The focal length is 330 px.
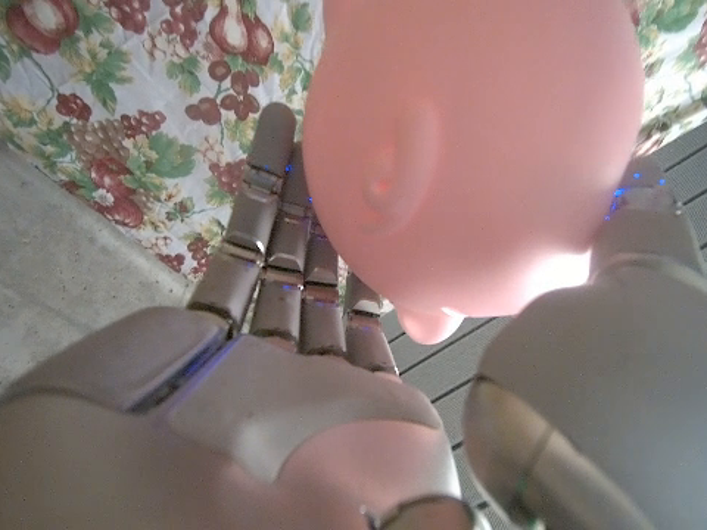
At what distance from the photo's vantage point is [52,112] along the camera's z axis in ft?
1.866

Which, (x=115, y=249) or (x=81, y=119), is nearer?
(x=81, y=119)

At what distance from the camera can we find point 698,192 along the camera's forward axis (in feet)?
4.045

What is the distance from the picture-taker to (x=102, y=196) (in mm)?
649

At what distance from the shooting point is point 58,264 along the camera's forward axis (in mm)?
591

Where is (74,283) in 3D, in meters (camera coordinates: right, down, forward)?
(-0.465, 0.030, 0.595)

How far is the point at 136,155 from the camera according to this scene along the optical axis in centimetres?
61.5

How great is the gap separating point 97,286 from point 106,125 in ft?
0.838

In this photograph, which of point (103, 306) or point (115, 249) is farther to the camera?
point (115, 249)

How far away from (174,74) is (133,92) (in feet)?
0.234

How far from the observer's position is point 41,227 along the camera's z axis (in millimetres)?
600

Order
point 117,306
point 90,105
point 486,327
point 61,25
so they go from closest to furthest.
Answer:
point 61,25
point 90,105
point 117,306
point 486,327

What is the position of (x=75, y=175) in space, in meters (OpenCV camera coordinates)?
(-0.482, -0.143, 0.626)

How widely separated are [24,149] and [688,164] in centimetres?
211.0

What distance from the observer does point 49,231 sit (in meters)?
0.607

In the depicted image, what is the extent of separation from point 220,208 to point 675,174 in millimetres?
1782

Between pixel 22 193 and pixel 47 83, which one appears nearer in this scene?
pixel 47 83

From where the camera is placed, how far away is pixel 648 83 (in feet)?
2.002

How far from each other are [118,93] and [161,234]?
242 mm

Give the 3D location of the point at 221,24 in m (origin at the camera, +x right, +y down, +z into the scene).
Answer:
(-0.193, -0.332, 0.523)

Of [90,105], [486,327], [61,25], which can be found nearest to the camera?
[61,25]

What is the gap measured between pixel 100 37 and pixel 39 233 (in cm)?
30.7

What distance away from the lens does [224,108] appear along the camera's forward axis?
0.585 meters
